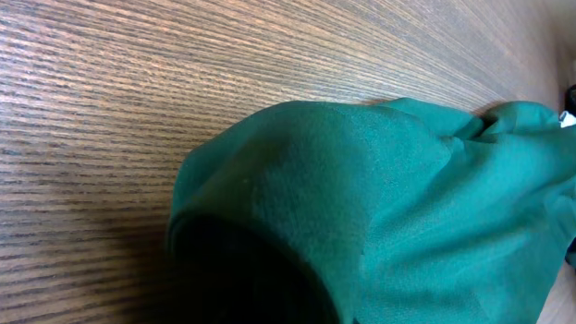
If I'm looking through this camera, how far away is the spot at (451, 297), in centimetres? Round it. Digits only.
17
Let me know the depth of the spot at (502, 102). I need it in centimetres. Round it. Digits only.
31
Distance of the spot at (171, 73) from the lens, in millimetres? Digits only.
90
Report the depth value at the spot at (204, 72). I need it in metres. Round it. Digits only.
0.10
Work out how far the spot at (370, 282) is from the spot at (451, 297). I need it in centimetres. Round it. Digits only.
7
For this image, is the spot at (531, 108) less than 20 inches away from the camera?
Yes.
